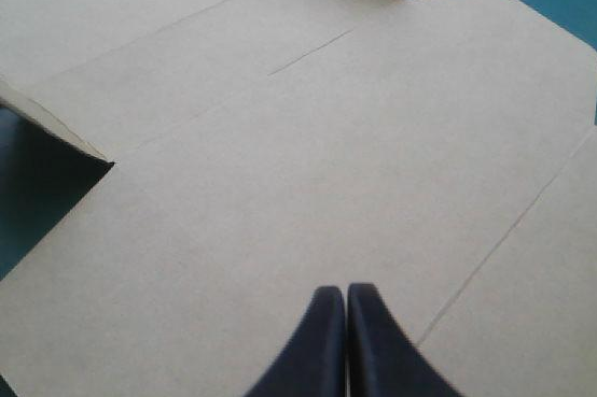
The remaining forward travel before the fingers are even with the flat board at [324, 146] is twenty-three centimetres.
